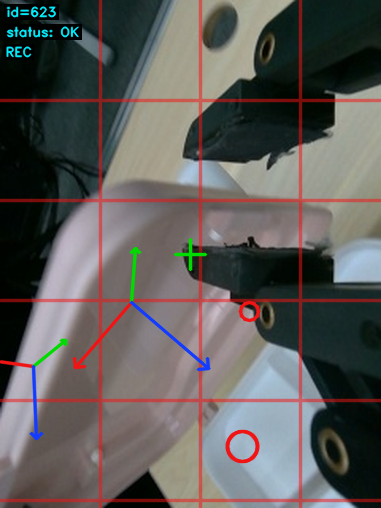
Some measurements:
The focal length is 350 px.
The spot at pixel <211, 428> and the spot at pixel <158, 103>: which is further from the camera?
The spot at pixel <158, 103>.
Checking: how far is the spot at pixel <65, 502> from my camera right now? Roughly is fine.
21 cm.
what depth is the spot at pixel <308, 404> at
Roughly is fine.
24 cm.
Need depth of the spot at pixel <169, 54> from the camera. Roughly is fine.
43 cm.
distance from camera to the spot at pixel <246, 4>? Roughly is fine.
35 cm.
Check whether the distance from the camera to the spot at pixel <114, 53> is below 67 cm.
No.
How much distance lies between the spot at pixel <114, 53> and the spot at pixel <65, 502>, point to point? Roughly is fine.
166 cm.
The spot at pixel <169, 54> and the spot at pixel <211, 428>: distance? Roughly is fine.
42 cm.
